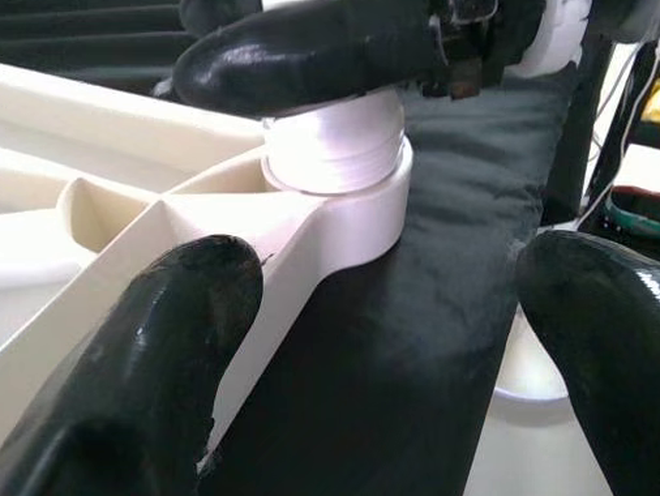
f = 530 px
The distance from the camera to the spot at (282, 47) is 112mm.
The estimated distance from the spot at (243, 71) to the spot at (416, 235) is 125mm.
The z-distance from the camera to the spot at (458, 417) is 165mm.
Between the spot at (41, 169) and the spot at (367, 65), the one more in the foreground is the spot at (367, 65).
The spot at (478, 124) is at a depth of 281mm.
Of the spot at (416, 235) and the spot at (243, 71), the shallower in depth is the spot at (243, 71).
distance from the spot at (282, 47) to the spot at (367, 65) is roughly 19mm
